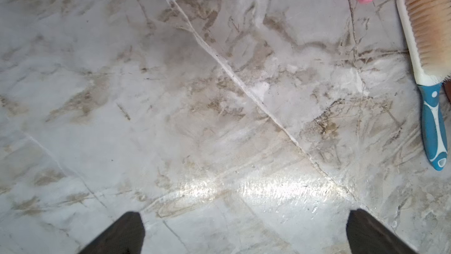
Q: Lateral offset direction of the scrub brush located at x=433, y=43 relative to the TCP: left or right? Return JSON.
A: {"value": "right"}
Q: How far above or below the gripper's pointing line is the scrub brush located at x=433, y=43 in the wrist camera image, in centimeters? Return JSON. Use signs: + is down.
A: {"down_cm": -4}
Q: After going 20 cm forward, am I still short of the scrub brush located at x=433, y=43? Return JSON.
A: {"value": false}
